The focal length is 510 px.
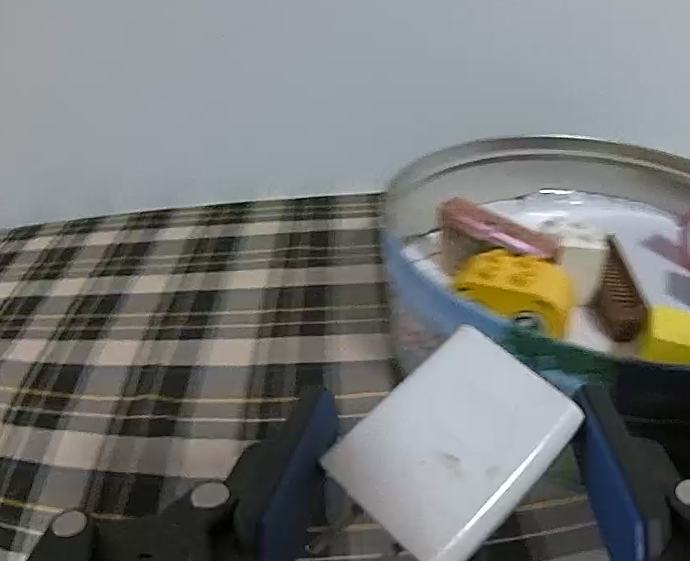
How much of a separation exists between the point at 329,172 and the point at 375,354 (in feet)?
0.694

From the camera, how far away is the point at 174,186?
0.419 meters

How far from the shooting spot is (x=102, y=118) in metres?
0.387

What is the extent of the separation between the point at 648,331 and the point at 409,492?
174mm

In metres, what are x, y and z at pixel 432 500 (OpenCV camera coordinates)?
(0.016, 0.043, 0.091)

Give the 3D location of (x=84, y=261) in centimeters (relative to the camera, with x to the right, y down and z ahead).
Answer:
(-20.3, -1.3, 35.5)

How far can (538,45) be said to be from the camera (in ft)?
1.192

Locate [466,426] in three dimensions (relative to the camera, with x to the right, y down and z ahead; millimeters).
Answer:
(24, 30, 98)

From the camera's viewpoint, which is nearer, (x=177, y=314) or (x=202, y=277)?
(x=177, y=314)

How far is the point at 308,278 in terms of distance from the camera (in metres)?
0.318

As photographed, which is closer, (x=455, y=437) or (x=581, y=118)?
(x=455, y=437)

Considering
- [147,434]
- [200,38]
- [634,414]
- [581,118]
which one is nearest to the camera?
[634,414]

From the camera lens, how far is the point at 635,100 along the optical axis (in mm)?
386

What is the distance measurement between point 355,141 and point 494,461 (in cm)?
34.8

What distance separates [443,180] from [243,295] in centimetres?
14.5

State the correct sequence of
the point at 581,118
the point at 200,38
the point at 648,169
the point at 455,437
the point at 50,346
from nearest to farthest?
the point at 455,437 → the point at 50,346 → the point at 648,169 → the point at 200,38 → the point at 581,118

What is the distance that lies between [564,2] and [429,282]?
0.311m

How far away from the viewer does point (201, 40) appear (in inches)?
14.15

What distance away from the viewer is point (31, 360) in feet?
0.846

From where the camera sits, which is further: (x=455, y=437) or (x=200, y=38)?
(x=200, y=38)

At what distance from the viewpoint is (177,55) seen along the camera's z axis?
365 millimetres

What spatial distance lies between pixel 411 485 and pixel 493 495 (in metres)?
0.016

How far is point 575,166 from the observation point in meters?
0.344
